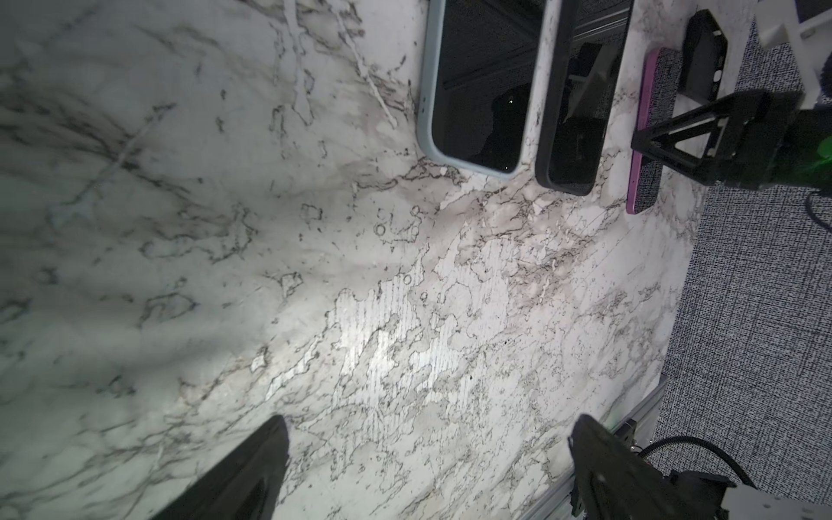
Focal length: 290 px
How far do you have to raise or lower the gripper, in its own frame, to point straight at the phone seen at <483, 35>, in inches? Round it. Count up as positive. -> 5
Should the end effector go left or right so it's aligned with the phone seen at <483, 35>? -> right
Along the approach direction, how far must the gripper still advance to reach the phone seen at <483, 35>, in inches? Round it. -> 5
